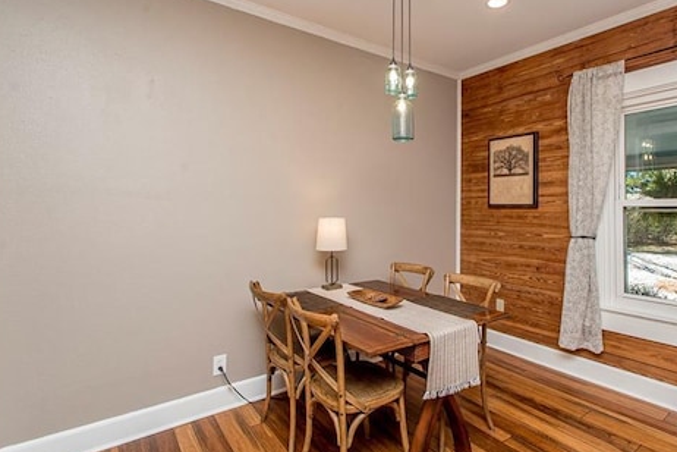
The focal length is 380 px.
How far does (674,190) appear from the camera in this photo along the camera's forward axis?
2293mm

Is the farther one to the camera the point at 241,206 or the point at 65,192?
the point at 241,206

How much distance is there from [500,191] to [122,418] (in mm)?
3177

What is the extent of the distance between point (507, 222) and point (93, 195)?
3.05 meters

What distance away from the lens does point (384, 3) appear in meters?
2.46

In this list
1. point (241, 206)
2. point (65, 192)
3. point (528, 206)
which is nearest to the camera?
point (65, 192)

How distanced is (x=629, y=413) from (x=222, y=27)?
11.8ft

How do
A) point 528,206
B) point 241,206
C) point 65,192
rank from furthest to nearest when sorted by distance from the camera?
point 528,206 > point 241,206 > point 65,192

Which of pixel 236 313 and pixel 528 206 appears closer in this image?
pixel 236 313

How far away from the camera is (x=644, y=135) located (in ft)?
8.00

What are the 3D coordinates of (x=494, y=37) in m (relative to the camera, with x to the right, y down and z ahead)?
(1.26, -1.52, 2.86)

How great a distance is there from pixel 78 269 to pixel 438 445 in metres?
2.13

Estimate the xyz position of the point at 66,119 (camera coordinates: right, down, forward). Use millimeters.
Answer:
(-1389, -562, 2148)

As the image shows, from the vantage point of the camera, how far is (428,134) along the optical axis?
3.55 meters

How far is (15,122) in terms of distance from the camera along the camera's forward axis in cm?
205

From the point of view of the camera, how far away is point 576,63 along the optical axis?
2.70m

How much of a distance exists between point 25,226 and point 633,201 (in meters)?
3.69

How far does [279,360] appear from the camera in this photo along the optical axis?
89.6 inches

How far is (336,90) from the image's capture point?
116 inches

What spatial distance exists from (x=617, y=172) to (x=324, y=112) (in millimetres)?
2238

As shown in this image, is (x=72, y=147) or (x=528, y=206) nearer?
(x=72, y=147)

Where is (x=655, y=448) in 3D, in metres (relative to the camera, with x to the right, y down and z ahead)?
(1.73, 1.21, 1.92)

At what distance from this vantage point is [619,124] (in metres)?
2.47
